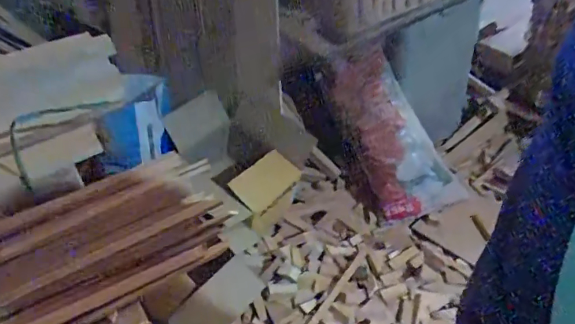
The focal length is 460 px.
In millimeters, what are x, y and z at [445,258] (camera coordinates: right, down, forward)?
(603, 368, 1746)

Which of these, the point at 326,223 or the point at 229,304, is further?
the point at 326,223

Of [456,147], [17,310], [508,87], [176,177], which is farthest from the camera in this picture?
[508,87]

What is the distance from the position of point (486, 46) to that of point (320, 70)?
4.732 feet

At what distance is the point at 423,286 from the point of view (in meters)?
1.628

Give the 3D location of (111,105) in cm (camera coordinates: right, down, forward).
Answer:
(-39.2, -12.7, 102.0)

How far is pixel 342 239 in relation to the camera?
177.5cm

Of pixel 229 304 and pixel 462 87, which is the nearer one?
pixel 229 304

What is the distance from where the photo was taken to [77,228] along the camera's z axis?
757mm

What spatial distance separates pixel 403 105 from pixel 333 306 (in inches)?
35.30

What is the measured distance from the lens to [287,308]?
5.047 feet

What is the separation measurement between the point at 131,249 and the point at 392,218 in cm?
125.5

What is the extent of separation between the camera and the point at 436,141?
236.2cm

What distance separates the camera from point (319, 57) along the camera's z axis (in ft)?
5.320

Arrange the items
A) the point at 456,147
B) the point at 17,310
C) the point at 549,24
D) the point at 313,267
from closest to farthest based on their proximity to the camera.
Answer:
the point at 17,310 < the point at 313,267 < the point at 549,24 < the point at 456,147

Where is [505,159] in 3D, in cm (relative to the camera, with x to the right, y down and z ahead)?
(108.5, -1.0, 226.8)

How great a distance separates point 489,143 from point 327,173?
1.077 meters

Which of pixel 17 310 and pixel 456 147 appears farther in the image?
pixel 456 147

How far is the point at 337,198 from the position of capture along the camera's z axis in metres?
1.873

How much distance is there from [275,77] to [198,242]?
851 millimetres

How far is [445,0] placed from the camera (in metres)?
1.898

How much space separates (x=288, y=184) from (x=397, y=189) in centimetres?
42.5

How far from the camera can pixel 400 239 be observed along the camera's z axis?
1794mm
